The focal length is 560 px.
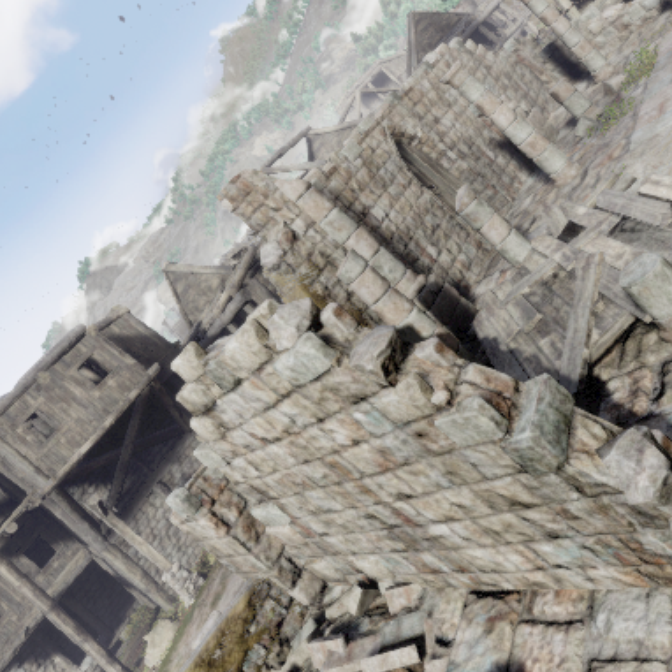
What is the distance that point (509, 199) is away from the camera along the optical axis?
635 inches

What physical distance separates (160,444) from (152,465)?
819mm

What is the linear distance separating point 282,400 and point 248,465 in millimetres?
2036

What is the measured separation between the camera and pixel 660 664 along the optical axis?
4829 mm

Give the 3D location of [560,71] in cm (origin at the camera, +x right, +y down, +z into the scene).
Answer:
(859, -1016, 2039)

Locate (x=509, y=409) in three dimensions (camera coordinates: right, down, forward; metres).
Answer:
(1.44, 0.57, 4.89)

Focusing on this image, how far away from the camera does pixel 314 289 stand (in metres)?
11.6

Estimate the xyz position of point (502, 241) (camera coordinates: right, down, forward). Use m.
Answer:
(3.37, -1.96, 11.33)

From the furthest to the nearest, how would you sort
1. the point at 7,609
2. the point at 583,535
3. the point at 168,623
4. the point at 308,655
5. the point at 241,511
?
the point at 7,609 > the point at 168,623 > the point at 241,511 > the point at 308,655 > the point at 583,535

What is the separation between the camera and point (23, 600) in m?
21.4

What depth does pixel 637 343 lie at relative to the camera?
7555 mm

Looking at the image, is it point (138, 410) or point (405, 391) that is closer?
point (405, 391)

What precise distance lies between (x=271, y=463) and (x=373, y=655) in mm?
2414

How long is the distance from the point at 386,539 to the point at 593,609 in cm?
239

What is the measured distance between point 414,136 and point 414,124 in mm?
454

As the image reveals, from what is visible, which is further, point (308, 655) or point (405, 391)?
point (308, 655)

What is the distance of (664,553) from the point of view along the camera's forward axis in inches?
190

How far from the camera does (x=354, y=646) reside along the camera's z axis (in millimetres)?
7444

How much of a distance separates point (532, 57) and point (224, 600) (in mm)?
20884

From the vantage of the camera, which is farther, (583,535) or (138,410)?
(138,410)

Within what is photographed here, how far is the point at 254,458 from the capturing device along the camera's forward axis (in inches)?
295

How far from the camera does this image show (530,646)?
5.94m

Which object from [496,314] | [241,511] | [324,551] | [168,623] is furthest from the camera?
[168,623]
